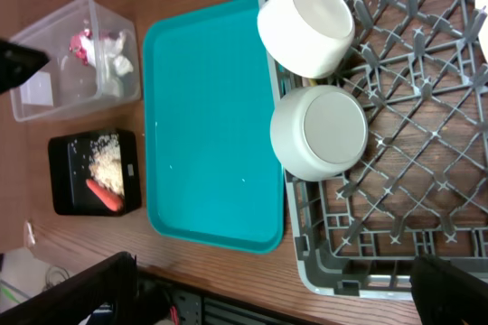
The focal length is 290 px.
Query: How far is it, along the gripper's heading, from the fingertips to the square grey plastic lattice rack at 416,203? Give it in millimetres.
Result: 247
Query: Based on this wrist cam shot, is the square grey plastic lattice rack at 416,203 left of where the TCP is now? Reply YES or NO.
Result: NO.
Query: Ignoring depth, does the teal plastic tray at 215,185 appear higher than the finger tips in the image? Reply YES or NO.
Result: YES.
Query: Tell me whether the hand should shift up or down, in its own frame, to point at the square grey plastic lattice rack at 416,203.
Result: down
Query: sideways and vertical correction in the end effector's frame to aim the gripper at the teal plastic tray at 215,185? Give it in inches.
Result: left by 4.2 and down by 7.3
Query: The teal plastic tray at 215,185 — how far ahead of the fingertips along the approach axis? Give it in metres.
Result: 0.387
